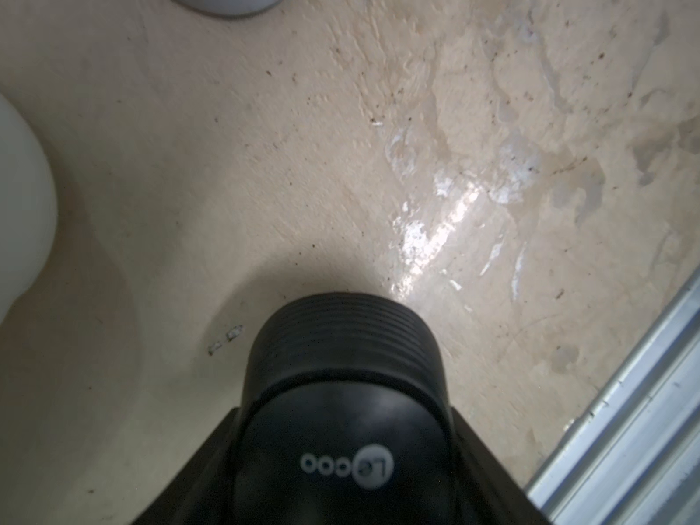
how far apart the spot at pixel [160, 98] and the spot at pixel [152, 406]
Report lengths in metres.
0.105
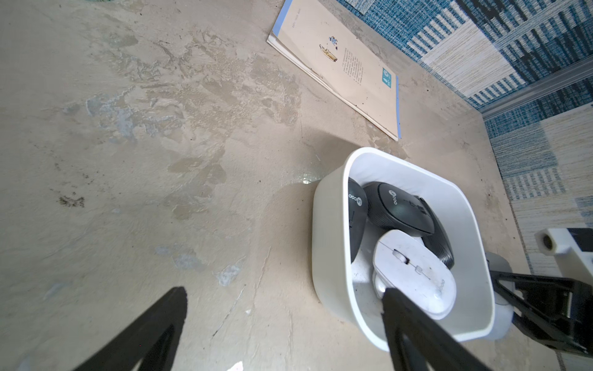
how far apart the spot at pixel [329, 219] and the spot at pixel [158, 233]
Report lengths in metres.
0.140
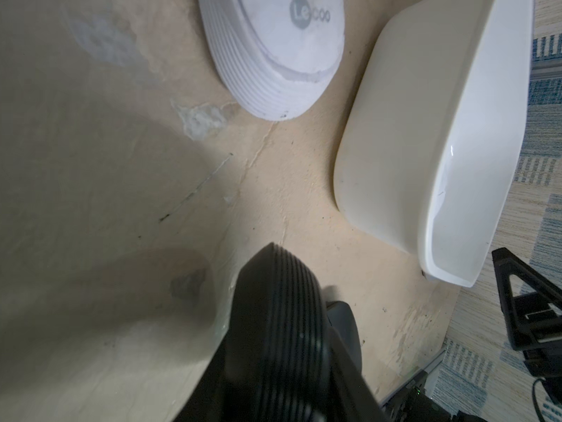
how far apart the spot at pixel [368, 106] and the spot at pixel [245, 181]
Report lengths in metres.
0.079
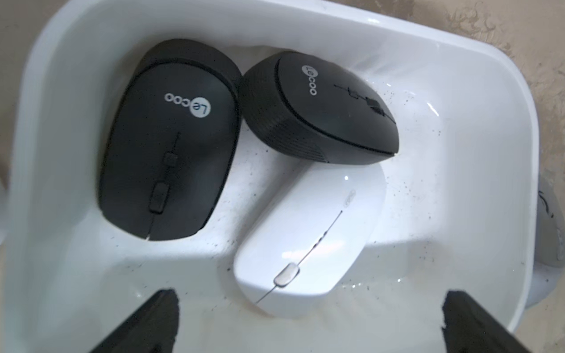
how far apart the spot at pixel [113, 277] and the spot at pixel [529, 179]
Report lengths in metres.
0.237
